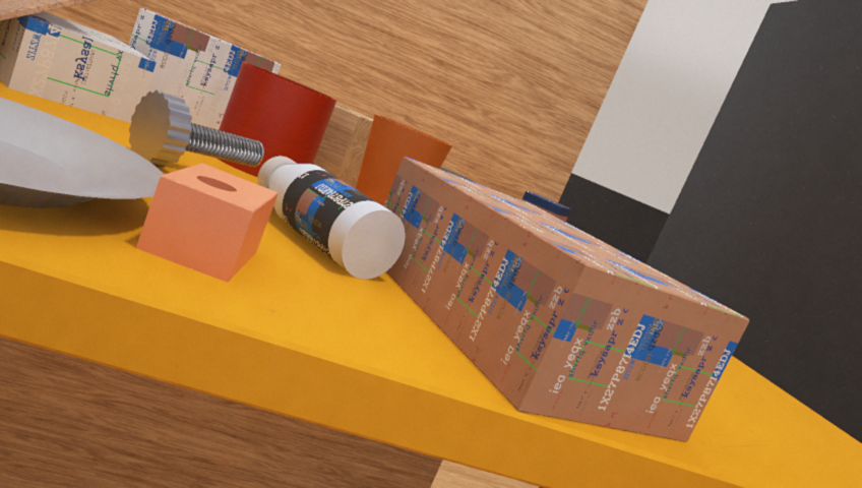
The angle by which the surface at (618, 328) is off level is 90 deg.
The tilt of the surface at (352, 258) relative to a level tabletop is 90 deg.
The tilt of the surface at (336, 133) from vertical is 0 deg.
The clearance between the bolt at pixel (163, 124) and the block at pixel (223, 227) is 99 mm.
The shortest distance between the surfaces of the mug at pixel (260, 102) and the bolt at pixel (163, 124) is 39 mm.
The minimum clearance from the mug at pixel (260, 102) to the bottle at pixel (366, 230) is 89 mm.
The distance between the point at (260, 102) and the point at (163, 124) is 127 mm.
